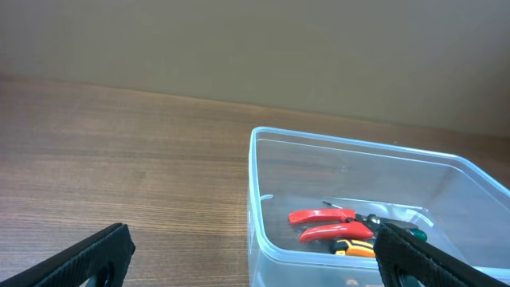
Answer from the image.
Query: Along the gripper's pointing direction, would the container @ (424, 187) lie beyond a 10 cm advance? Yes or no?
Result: Yes.
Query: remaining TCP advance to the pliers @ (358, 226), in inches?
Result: Approximately 6.6 in.
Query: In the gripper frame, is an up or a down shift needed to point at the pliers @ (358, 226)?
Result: Down.
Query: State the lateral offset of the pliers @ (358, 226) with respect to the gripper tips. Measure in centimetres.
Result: Right: 12.6 cm.
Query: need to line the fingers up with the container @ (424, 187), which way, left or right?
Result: Right.
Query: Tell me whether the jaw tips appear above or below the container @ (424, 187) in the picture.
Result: Below.
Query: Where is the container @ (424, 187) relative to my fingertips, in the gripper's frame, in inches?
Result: Right: 10.1 in, down: 6.2 in and forward: 9.9 in.
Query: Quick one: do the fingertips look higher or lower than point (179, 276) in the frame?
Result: Higher.
